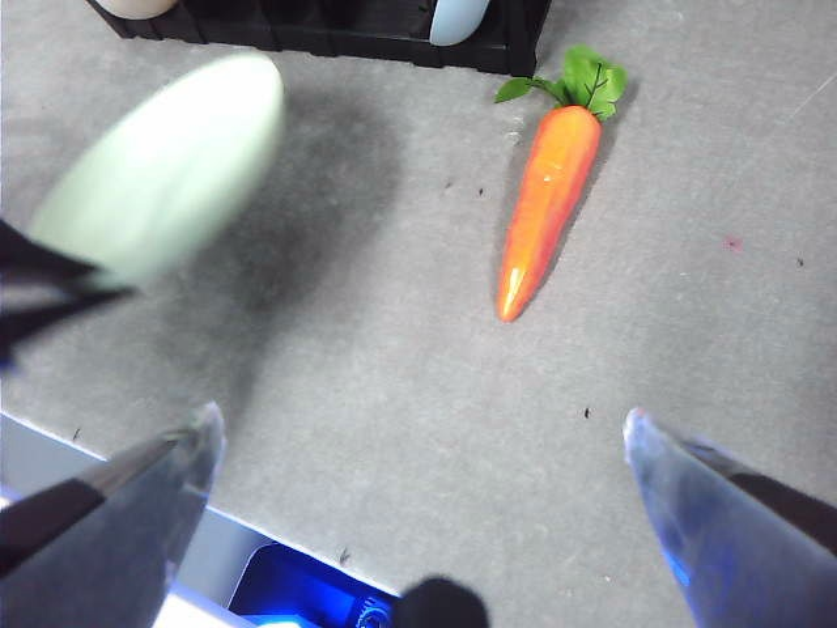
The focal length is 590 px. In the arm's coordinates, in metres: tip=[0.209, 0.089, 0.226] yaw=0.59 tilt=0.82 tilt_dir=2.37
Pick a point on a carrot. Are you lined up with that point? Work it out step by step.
Carrot: at (547, 211)
Where the gripper would land if lowered straight down: (509, 517)
Offset right in the image ≈ 0.034 m
Offset up in the image ≈ 0.171 m
Image right, in the arm's axes = (cos(yaw), sin(yaw)) = (cos(0.59), sin(0.59)) = (0.831, 0.556)
Image up, in the arm's axes = (-sin(yaw), cos(yaw)) = (-0.556, 0.831)
Move = offset right × image right + offset up × image up = 0.034 × (0.831, 0.556) + 0.171 × (-0.556, 0.831) = (-0.067, 0.161) m
Target = tip + move = (0.209, 0.089) + (-0.067, 0.161) = (0.142, 0.250) m
Length of the move = √((-0.067)² + 0.161²) = 0.174 m
Lined up (within 0.02 m)? 0.174 ≥ 0.02, so no
